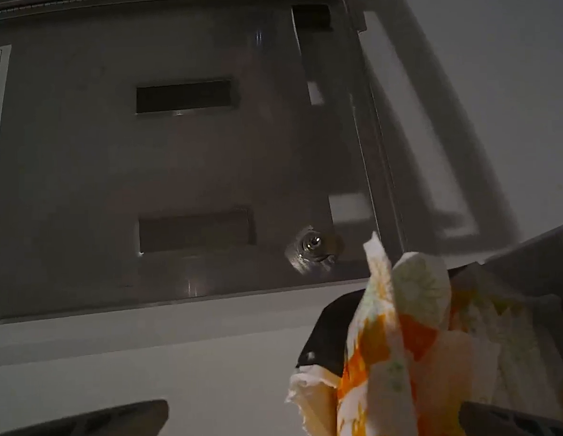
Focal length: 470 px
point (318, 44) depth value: 19 inches
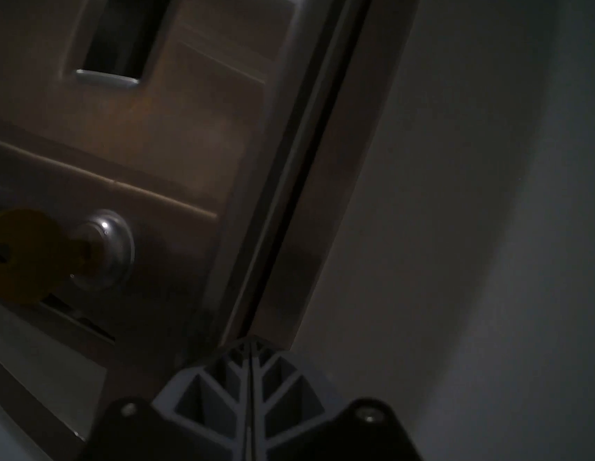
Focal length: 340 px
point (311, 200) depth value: 7 inches
